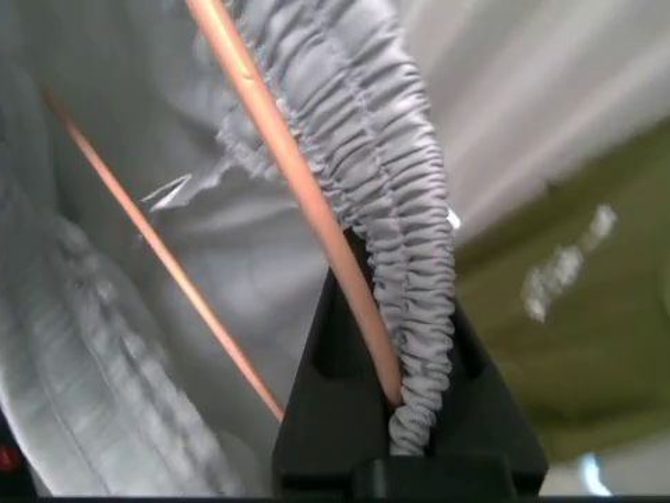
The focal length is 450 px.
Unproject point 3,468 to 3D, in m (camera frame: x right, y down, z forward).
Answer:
(-0.483, 0.317, 0.648)

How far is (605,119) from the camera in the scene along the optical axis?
96.8 cm

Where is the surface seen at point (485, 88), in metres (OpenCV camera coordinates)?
(0.409, -0.446, 1.222)

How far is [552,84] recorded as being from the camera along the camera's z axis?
3.476ft

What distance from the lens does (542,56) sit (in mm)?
1061

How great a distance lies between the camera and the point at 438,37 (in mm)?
1258

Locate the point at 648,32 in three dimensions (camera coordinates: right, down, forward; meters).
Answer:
(0.618, -0.431, 0.868)

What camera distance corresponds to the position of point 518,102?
1146mm

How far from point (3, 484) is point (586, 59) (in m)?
1.328

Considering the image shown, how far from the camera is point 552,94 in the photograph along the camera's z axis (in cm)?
106.6

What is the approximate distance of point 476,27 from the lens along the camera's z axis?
1160mm

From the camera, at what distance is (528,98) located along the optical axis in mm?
1120

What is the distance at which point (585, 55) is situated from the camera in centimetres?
97.9
